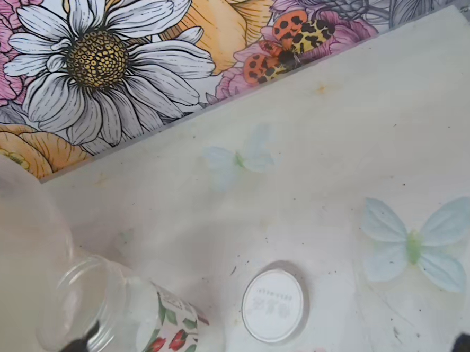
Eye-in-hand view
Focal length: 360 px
Given the jar located at 151,338 and the round translucent-white lid located at 274,298, return the one farther from the camera.
a. the jar
b. the round translucent-white lid
b
How wide must the gripper open to fit around the round translucent-white lid located at 274,298?
a. 24mm
b. 39mm
c. 62mm
c
